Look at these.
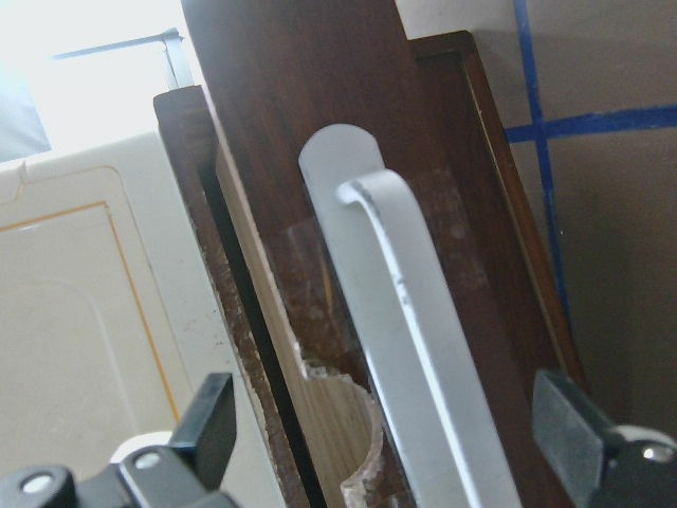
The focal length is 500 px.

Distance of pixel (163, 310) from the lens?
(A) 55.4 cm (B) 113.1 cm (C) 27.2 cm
(C)
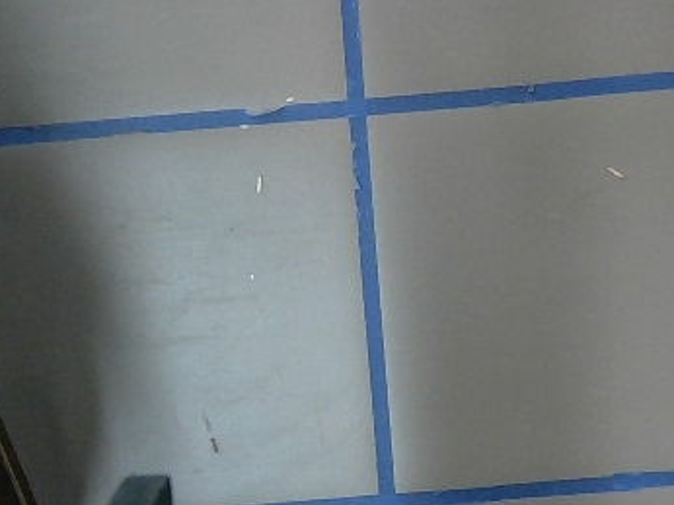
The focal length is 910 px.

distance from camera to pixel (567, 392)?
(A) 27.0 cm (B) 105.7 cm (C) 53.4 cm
(C)
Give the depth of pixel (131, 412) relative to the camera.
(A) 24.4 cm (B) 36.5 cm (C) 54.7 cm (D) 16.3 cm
(C)
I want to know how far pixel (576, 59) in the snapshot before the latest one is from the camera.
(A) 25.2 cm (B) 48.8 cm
(A)
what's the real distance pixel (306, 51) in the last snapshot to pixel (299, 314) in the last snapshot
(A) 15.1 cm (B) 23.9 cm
(A)
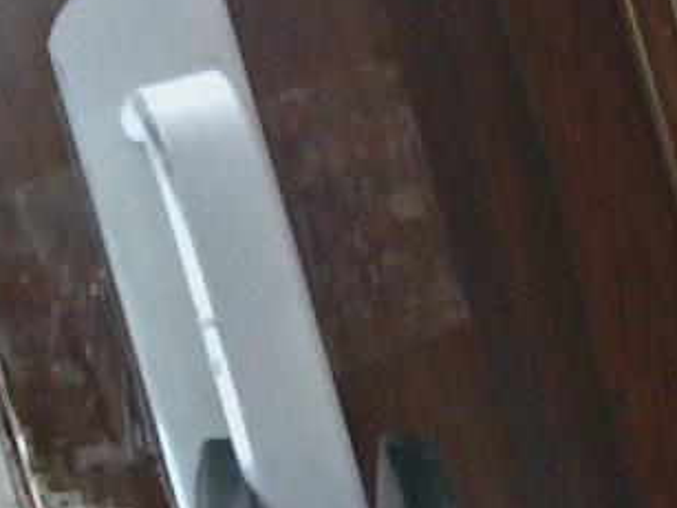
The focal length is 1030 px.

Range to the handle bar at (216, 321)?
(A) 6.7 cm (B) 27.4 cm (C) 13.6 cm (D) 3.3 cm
(C)
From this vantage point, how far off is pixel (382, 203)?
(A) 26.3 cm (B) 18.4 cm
(B)
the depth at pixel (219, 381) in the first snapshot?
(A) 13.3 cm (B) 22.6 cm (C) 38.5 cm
(A)
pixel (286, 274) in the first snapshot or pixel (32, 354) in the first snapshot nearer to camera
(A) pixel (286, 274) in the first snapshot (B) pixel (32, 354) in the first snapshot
(A)
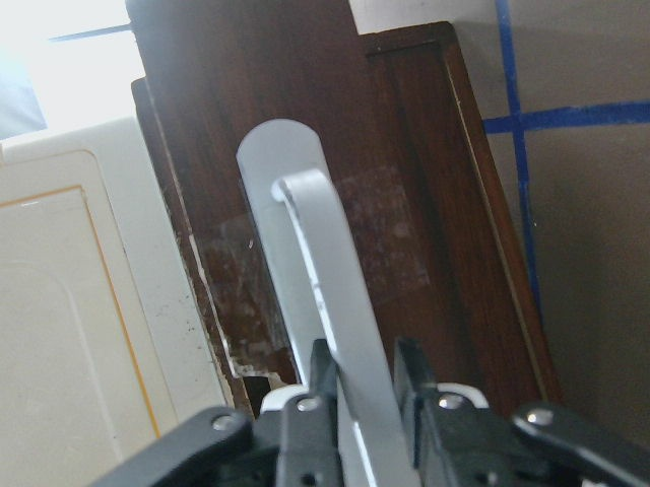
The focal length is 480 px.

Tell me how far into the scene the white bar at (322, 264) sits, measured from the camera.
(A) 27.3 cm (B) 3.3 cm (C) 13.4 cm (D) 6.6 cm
(C)
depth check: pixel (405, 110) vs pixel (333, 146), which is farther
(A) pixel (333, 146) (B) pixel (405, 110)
(B)
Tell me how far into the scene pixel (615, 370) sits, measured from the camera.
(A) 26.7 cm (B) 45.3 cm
(A)
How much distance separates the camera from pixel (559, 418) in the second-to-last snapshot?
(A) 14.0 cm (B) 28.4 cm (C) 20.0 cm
(B)
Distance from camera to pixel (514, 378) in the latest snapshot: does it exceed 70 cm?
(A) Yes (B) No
(B)
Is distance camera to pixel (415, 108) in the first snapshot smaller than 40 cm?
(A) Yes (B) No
(A)
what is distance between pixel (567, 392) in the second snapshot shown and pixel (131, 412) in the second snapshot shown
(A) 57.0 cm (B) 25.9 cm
(B)
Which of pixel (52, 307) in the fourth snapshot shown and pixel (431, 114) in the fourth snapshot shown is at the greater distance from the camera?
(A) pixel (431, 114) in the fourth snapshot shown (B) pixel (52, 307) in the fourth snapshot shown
(A)
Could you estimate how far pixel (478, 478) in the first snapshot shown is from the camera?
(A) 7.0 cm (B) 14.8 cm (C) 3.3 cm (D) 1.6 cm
(B)
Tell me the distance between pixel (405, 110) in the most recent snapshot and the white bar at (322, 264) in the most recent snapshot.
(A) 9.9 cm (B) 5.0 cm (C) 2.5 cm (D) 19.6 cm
(D)
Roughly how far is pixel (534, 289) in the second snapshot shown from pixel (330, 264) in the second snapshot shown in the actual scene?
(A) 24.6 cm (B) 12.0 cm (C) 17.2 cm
(B)
